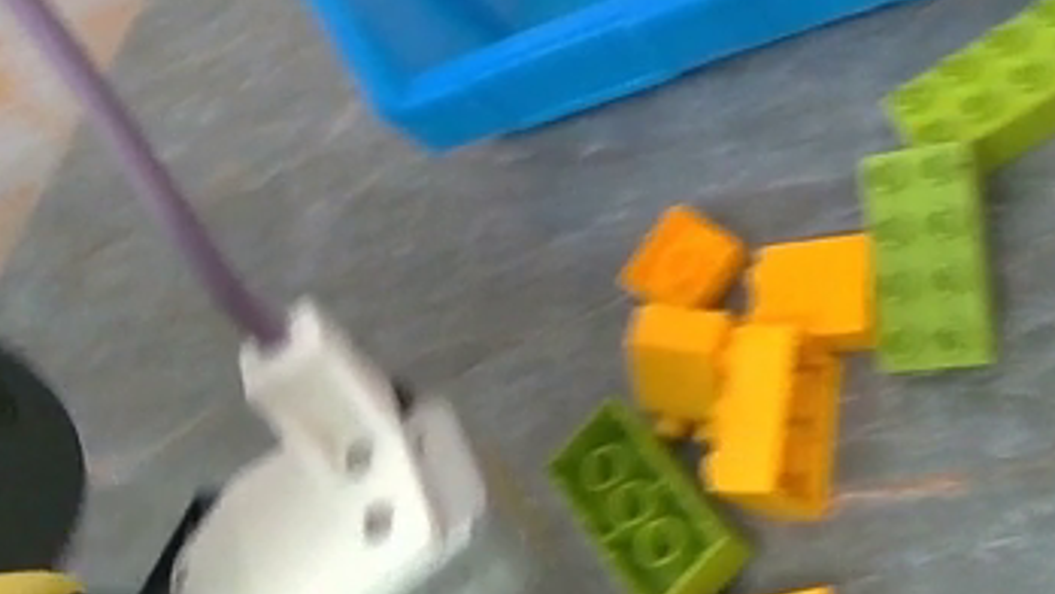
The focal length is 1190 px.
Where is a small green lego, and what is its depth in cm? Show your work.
Location: (917, 192)
Endpoints: (915, 149), (940, 366)
Size in pixels = sqrt((940 - 915)^2 + (366 - 149)^2) = 218 px
Real size ≈ 6.3 cm
Depth = focal length * real size / size in pixels = 1190 * 6.3 / 218 = 34.4 cm
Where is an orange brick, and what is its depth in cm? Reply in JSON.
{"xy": [686, 262], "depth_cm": 39.0}
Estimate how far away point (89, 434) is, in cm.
54.0
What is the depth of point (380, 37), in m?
0.435
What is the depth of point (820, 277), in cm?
35.5
